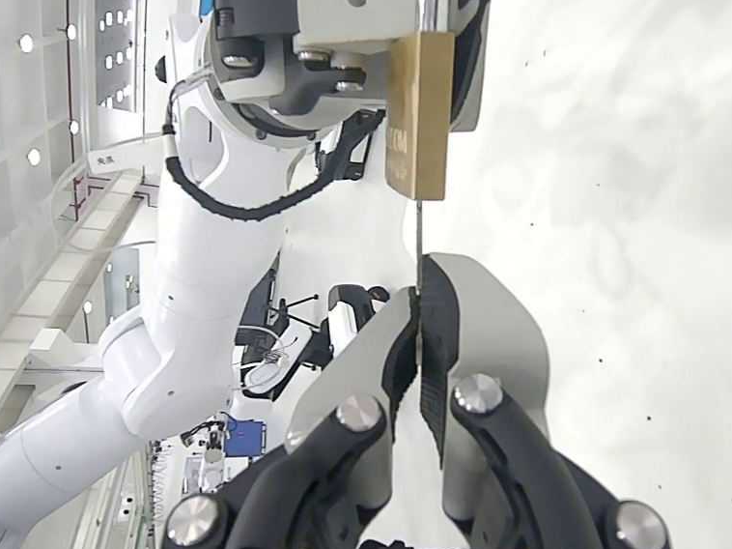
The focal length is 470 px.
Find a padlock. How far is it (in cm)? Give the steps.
Location: (415, 121)
Edges: (415, 198), (422, 34)
Span in the image = √((422 − 415)² + (198 − 34)²) = 164 px
Physical span ≈ 3.2 cm
Distance = focal length × physical span ÷ span in the image = 470 × 3.2 ÷ 164 = 9.2 cm
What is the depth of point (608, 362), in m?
0.262
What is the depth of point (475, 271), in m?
0.116
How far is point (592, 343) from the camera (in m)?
0.275
